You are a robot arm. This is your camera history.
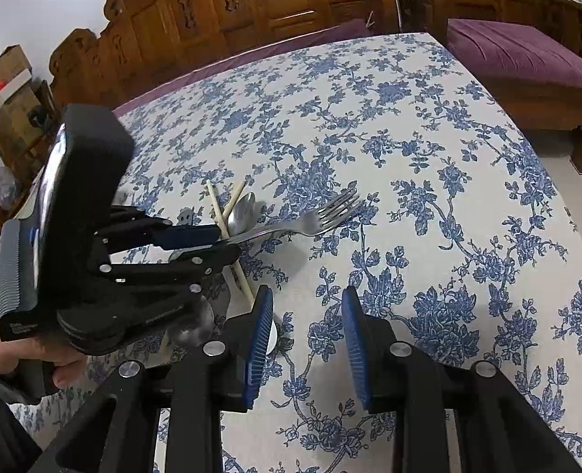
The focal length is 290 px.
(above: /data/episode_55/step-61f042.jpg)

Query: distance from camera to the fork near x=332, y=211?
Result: 24.2cm
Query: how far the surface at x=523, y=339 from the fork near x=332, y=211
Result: 18.4cm
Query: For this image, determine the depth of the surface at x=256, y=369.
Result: 8.4cm
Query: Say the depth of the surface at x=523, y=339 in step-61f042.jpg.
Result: 13.1cm
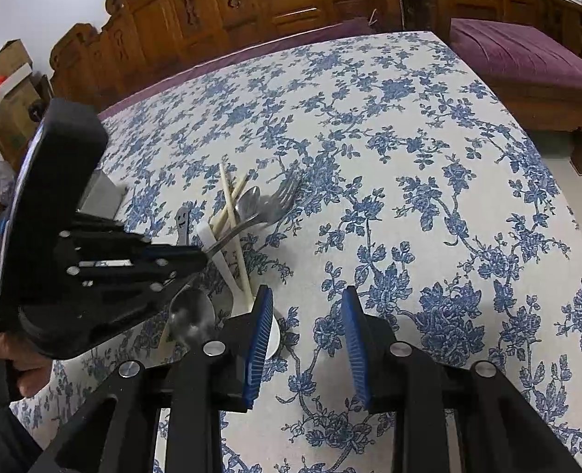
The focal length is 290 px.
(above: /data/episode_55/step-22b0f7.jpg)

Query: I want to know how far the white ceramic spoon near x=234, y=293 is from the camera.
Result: 22.2cm
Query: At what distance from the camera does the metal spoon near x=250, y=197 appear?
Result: 25.1cm
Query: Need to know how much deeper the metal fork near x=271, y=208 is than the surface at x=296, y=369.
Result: 8.5cm
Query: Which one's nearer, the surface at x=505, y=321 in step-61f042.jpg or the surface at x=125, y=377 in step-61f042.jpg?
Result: the surface at x=125, y=377 in step-61f042.jpg
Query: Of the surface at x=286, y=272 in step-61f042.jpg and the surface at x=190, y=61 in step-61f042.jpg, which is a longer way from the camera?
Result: the surface at x=190, y=61 in step-61f042.jpg
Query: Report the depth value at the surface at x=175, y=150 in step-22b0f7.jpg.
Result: 39.6cm
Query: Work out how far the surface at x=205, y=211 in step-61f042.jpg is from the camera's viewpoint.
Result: 29.7cm
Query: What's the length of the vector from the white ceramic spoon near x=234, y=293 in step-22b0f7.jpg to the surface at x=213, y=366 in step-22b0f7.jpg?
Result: 15.0cm
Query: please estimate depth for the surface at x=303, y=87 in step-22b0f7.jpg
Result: 39.3cm
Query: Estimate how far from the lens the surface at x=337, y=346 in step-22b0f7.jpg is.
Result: 17.5cm
